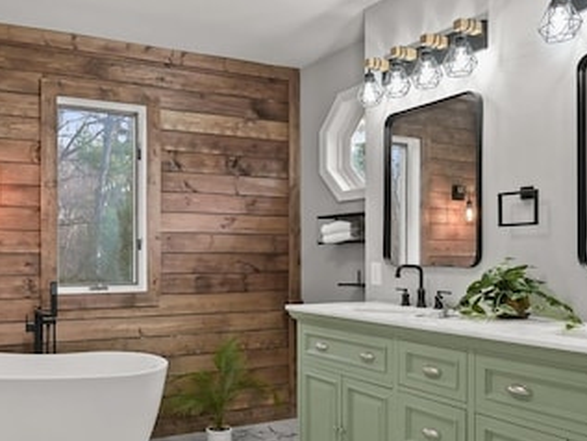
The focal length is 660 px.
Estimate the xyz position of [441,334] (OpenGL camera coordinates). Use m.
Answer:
(0.50, -0.40, -2.38)

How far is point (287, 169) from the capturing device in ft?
15.2

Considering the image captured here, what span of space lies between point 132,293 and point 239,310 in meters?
0.78

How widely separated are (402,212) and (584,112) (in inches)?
41.2

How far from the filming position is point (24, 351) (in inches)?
141

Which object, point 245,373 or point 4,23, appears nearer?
point 4,23

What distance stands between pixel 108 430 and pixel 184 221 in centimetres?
152

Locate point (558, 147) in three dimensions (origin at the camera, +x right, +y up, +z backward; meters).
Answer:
(0.98, 0.27, -2.67)

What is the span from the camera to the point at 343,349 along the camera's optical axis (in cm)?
288

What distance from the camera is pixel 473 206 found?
3020 mm

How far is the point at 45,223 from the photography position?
3.68 meters

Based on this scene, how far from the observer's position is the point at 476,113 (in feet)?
9.91

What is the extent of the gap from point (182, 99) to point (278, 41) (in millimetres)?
700

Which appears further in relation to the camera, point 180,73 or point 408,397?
point 180,73

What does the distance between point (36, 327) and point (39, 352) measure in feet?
0.48

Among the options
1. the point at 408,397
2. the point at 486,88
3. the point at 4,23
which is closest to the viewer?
the point at 408,397

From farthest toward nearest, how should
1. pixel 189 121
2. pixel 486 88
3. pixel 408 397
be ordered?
pixel 189 121
pixel 486 88
pixel 408 397

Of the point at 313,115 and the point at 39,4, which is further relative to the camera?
the point at 313,115

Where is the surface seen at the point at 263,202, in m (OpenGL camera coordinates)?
(-0.22, 0.12, -4.54)

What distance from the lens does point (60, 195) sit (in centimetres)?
381

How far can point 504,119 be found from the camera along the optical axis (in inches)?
114

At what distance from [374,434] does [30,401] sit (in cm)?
153

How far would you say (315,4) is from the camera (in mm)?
3594
